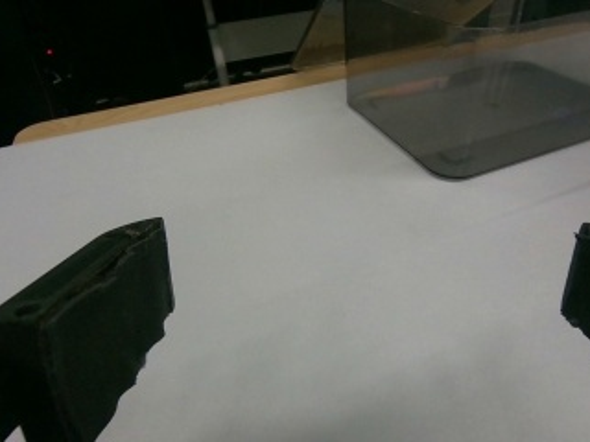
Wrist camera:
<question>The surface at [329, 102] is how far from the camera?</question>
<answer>38.2 centimetres</answer>
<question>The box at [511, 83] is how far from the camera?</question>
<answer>22.9 centimetres</answer>
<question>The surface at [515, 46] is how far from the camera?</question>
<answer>21.2 centimetres</answer>
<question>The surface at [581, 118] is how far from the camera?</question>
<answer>27.1 centimetres</answer>
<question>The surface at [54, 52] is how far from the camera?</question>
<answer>164.9 centimetres</answer>
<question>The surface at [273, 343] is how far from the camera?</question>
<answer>18.6 centimetres</answer>
